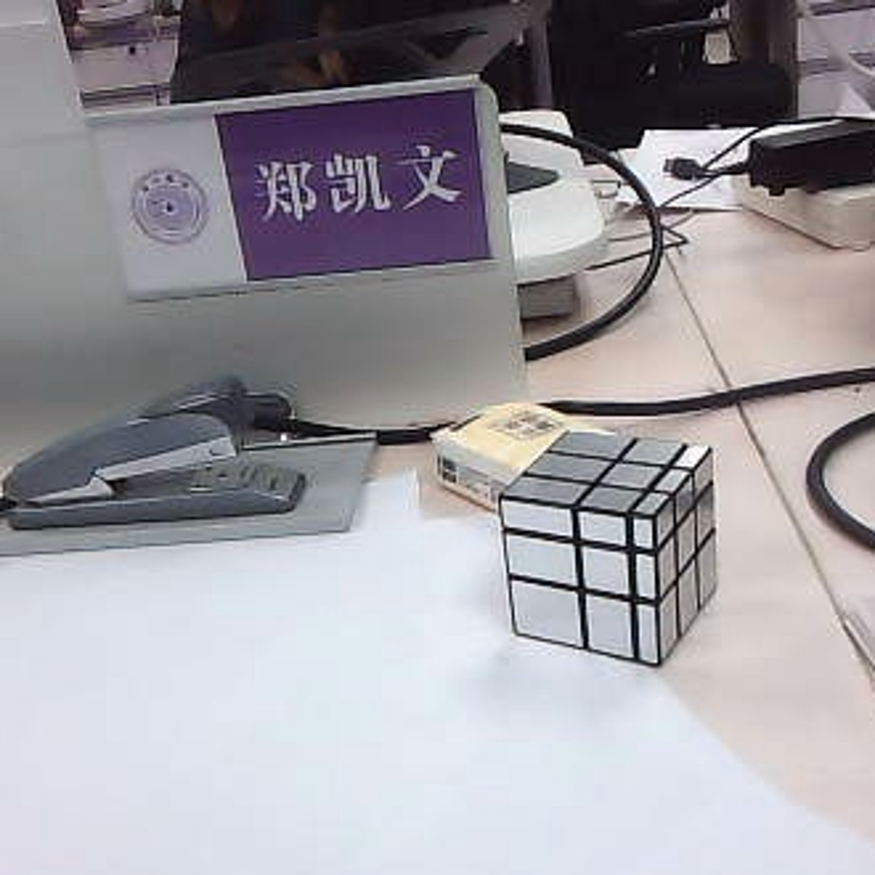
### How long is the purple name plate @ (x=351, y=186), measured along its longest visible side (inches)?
4.6 inches

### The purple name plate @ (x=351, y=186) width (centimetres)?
7.8 centimetres

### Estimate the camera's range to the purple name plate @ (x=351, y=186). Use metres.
0.561 metres

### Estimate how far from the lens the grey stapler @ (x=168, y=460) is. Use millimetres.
541 millimetres

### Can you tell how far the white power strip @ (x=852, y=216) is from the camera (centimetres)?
78.6 centimetres

